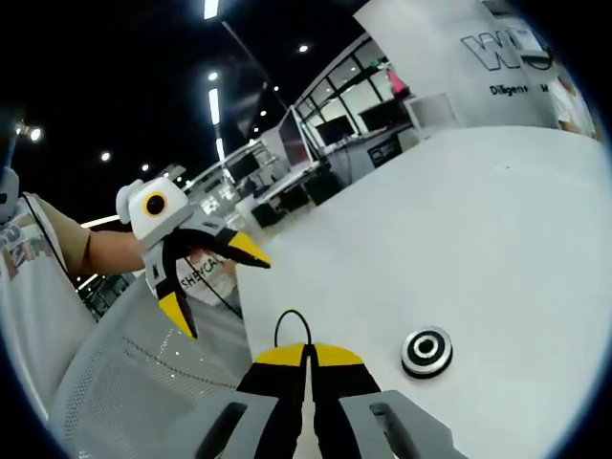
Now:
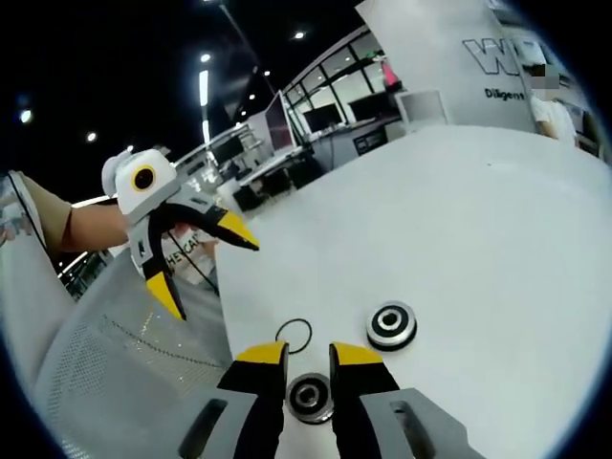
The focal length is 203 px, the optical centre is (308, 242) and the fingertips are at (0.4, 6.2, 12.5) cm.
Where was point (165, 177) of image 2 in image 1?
[177, 203]
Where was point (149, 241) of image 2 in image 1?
[163, 264]
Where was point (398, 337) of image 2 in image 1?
[434, 364]
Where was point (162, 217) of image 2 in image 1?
[175, 242]
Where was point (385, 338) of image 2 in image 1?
[422, 366]
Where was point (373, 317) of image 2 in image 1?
[408, 345]
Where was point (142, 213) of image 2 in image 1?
[156, 238]
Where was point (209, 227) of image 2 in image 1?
[221, 248]
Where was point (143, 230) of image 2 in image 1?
[158, 255]
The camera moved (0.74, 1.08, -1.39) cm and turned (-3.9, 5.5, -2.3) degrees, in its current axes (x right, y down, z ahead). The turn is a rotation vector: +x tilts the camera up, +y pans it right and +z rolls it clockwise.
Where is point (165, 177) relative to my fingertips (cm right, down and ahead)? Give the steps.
Match in image 1: (177, 203)
Lens distortion: too large to triangulate
Depth by eye ≈ 17.2 cm
Right of the camera ≈ -15.5 cm
Down from the camera ≈ -7.1 cm
From the fingertips = (right, down, depth) - fingertips = (-15.5, -7.1, 17.2) - (0.4, 6.2, 12.5) = (-15.9, -13.3, 4.7) cm
Would closing now pinch that exact spot? no
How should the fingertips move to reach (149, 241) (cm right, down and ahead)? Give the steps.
Match in image 1: (163, 264)
Lens distortion: too large to triangulate
Depth by eye ≈ 15.7 cm
Right of the camera ≈ -15.9 cm
Down from the camera ≈ -0.1 cm
From the fingertips = (right, down, depth) - fingertips = (-15.9, -0.1, 15.7) - (0.4, 6.2, 12.5) = (-16.3, -6.3, 3.2) cm
Would closing now pinch that exact spot? no
